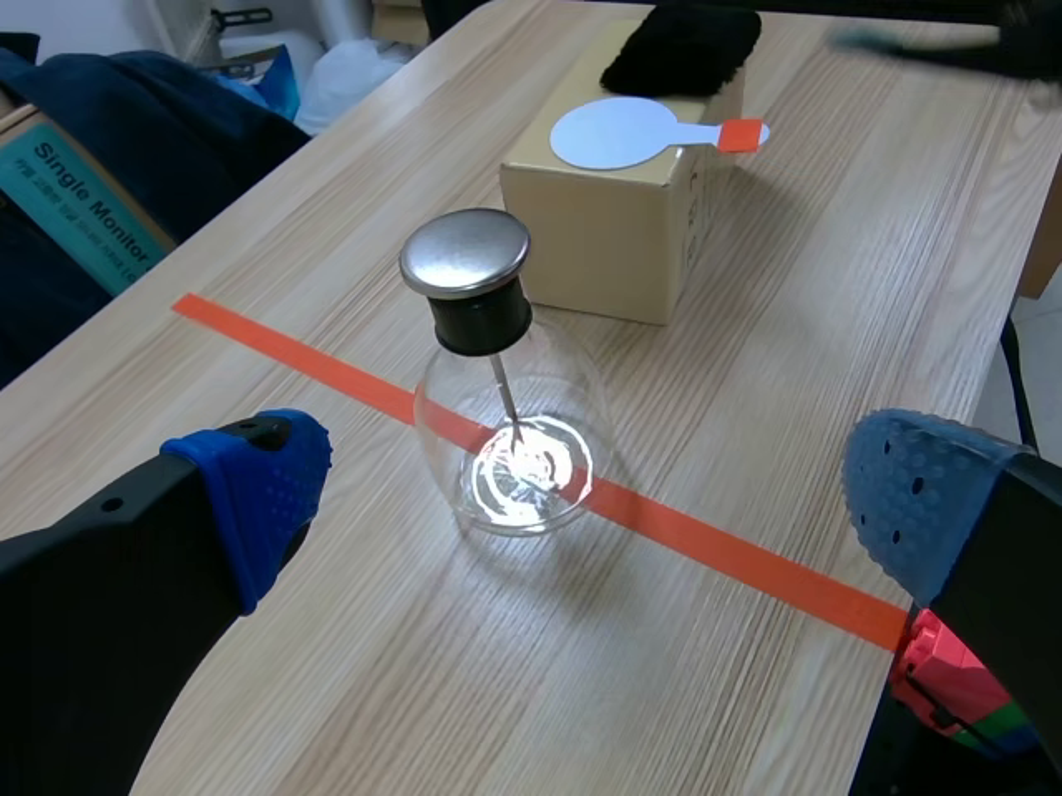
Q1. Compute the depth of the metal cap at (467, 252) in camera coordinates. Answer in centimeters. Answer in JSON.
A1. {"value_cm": 23.5}

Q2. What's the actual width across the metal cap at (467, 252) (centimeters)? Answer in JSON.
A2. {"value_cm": 4.7}

